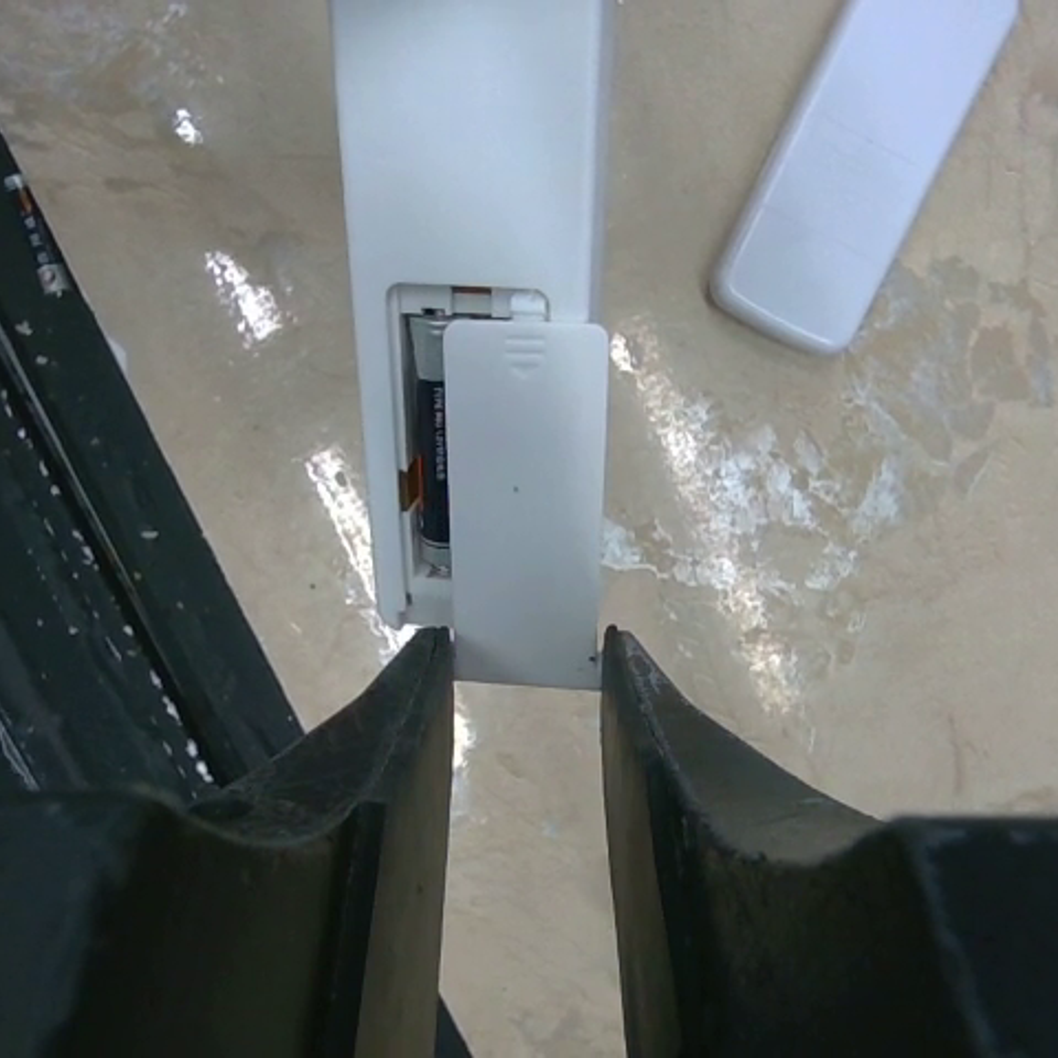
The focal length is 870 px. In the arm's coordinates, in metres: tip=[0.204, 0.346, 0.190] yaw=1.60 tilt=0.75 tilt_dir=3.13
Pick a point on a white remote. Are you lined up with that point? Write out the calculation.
White remote: at (865, 142)
Spot straight below the gripper: (529, 646)
Offset right in the image ≈ 0.116 m
Offset up in the image ≈ 0.134 m
Image right, in the arm's axes = (cos(yaw), sin(yaw)) = (cos(1.60), sin(1.60)) = (-0.029, 1.000)
Image up, in the arm's axes = (-sin(yaw), cos(yaw)) = (-1.000, -0.029)
Move = offset right × image right + offset up × image up = 0.116 × (-0.029, 1.000) + 0.134 × (-1.000, -0.029) = (-0.137, 0.112) m
Goal = tip + move = (0.204, 0.346) + (-0.137, 0.112) = (0.067, 0.458) m
Distance to move = √((-0.137)² + 0.112²) = 0.177 m
Lined up (within 0.02 m)? 0.177 ≥ 0.02, so no
